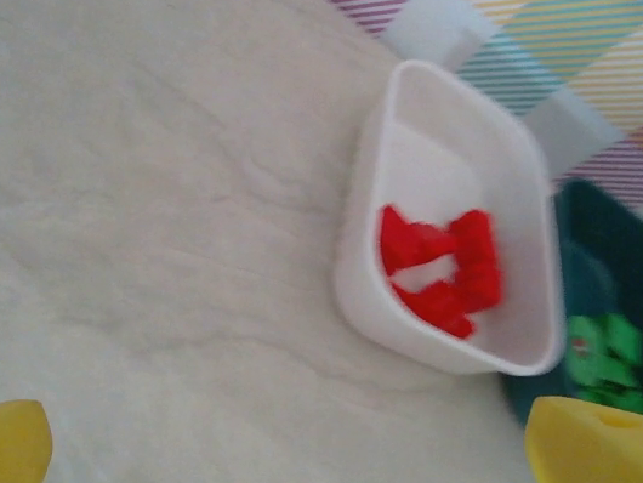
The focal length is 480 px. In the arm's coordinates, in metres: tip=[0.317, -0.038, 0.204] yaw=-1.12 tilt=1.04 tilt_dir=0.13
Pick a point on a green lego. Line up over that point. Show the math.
Green lego: at (620, 344)
Going straight down, the gripper lands at: (109, 476)
Gap right in the image ~ 0.391 m
Gap up in the image ~ 0.104 m
Image right, in the arm's axes = (cos(yaw), sin(yaw)) = (cos(-1.12), sin(-1.12)) = (0.436, -0.900)
Image up, in the arm's axes = (-sin(yaw), cos(yaw)) = (0.900, 0.436)
Move = gap right * image right + gap up * image up = 0.391 * (0.436, -0.900) + 0.104 * (0.900, 0.436) = (0.264, -0.307) m
Target = tip + move = (0.317, -0.038) + (0.264, -0.307) = (0.581, -0.345) m
Distance to move = sqrt(0.264**2 + (-0.307)**2) = 0.405 m
Lined up before the move (within 0.02 m)? 0.405 >= 0.02, so no
